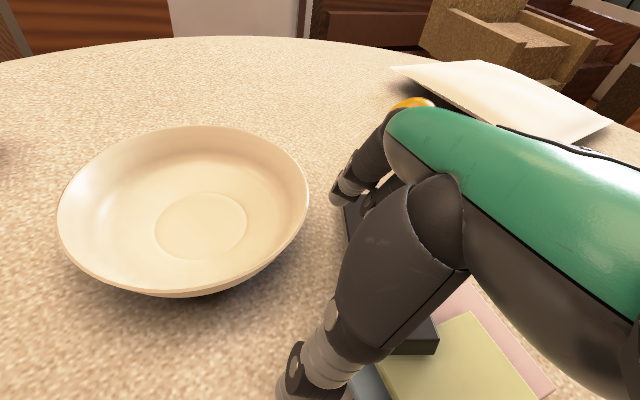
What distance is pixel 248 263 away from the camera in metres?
0.27

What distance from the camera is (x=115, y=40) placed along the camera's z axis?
100.9 cm

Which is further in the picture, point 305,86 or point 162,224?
point 305,86

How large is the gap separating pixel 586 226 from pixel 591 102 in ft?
10.79

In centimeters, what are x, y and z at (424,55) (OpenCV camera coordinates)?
(79.3, -109.7, 240.1)

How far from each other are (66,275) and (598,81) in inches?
116.34

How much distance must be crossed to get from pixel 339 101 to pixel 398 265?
479mm

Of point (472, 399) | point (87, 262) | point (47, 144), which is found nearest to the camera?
point (472, 399)

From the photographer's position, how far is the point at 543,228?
0.218ft

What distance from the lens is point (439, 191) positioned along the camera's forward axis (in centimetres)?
9.3

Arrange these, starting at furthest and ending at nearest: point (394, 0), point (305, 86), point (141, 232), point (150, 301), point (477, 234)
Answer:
point (394, 0) > point (305, 86) > point (141, 232) > point (150, 301) > point (477, 234)

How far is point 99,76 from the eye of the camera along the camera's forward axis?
0.49 meters

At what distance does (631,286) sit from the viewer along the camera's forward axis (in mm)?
55

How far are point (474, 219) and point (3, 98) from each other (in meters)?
0.59

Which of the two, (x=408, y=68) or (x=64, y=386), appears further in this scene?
(x=408, y=68)

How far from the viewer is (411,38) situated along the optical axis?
7.358 feet

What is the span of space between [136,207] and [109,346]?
0.413 feet

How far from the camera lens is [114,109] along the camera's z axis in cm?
43.5

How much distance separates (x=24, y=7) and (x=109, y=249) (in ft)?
3.44

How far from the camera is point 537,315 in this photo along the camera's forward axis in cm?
6.7

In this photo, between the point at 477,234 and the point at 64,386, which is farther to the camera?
the point at 64,386

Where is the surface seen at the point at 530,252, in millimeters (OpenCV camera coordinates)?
(45, 11, 67)

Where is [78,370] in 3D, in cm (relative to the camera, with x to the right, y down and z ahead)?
(-16.5, 11.7, 21.7)
